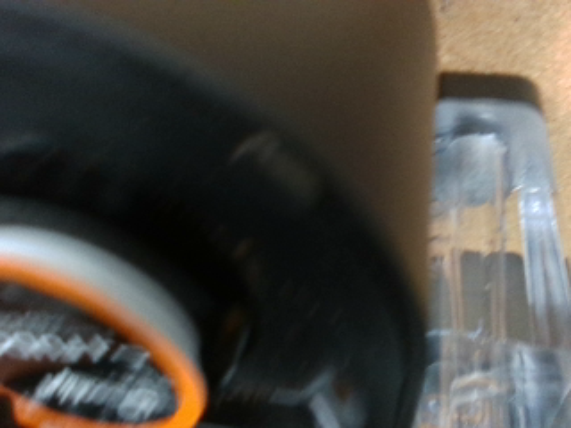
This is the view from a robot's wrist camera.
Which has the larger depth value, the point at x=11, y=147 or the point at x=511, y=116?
the point at x=511, y=116
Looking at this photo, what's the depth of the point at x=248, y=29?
6.2 cm
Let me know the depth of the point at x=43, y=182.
7.9 cm
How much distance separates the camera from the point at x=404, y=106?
8.6 cm
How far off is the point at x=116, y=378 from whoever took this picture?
9.1 cm
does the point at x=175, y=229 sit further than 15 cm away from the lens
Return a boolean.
false
